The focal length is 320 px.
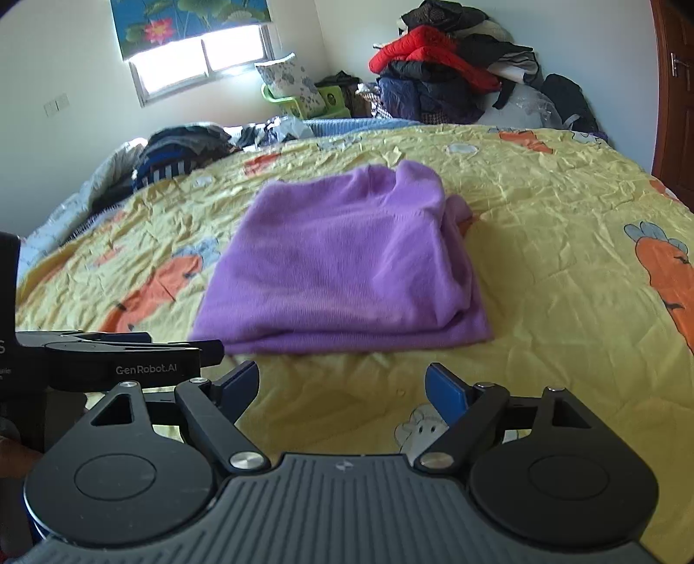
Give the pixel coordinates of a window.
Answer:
[200, 61]

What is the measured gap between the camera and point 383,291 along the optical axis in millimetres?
244

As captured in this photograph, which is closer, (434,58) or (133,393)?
(133,393)

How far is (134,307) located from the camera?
0.335 m

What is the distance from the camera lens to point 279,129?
891 millimetres

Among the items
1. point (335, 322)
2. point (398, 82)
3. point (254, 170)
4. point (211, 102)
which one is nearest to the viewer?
point (335, 322)

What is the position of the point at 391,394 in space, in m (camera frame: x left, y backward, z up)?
(-0.031, -0.198, -0.066)

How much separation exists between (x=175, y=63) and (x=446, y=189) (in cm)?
234.6

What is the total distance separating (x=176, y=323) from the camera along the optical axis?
30.0 centimetres

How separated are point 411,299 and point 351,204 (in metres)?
0.161

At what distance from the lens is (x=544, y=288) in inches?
9.32

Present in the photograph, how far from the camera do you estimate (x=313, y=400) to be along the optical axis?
206mm

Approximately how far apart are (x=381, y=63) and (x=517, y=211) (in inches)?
64.64

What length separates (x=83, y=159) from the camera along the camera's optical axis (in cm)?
148.3

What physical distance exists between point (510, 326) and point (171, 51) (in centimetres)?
257.3

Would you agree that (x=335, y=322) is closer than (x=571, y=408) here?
No

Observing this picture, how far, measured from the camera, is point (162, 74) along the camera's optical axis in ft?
5.343

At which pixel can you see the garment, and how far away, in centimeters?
(347, 265), 27.4 centimeters

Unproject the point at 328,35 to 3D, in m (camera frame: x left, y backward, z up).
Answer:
(0.130, -2.218, 2.266)
